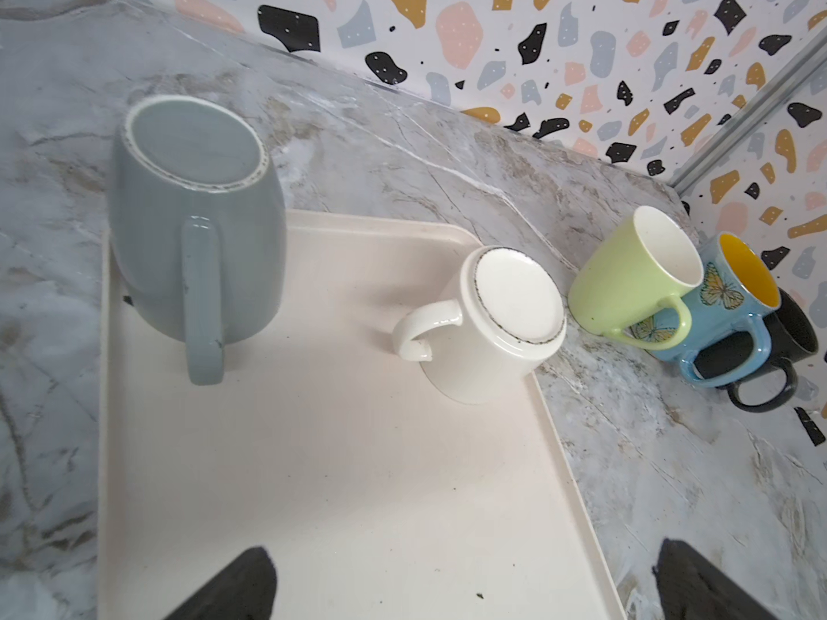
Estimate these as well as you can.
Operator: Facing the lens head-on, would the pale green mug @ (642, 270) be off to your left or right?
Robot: Left
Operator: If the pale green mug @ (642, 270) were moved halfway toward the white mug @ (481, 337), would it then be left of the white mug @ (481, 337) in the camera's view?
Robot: No
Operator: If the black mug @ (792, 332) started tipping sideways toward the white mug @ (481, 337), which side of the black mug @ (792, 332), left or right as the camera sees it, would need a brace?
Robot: Left
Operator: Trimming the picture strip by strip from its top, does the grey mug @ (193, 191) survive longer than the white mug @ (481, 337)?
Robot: No
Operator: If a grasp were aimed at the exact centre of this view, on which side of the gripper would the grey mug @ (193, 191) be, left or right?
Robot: Left
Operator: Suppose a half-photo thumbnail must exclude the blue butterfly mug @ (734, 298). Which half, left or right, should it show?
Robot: Left
